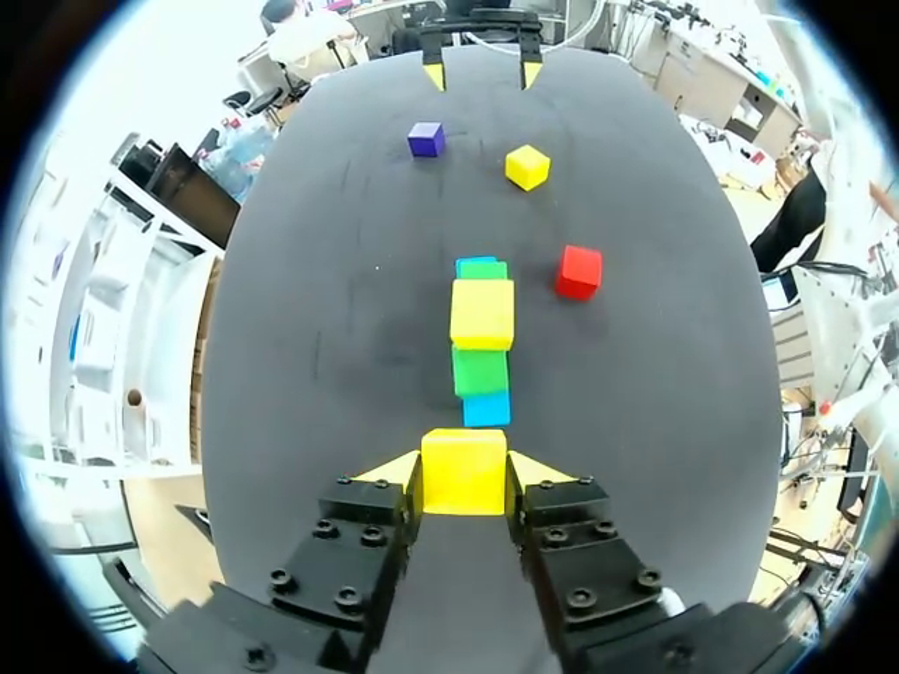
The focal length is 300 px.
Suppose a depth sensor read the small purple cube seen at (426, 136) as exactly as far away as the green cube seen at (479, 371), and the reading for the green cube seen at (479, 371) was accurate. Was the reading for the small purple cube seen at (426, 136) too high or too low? Too low.
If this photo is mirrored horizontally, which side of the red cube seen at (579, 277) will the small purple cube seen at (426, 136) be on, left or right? Right.
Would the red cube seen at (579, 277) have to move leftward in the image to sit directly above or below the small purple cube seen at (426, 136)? Yes.
